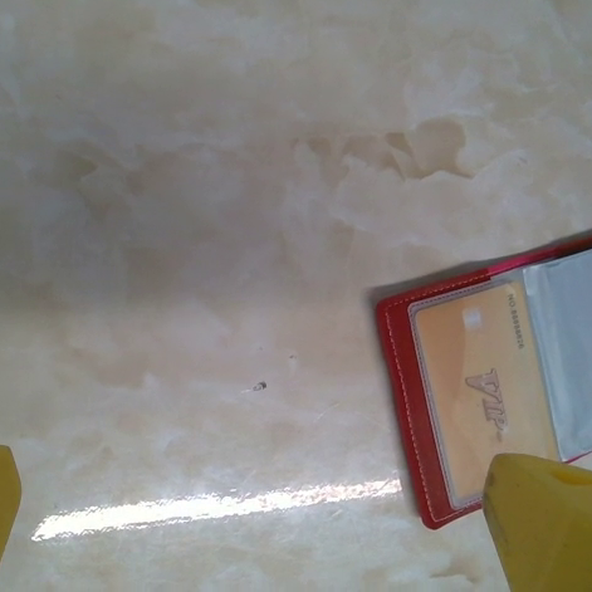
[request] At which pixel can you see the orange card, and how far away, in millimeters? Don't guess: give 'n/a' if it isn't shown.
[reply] x=484, y=397, 216 mm
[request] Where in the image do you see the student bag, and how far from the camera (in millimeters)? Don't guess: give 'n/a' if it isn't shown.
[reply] n/a
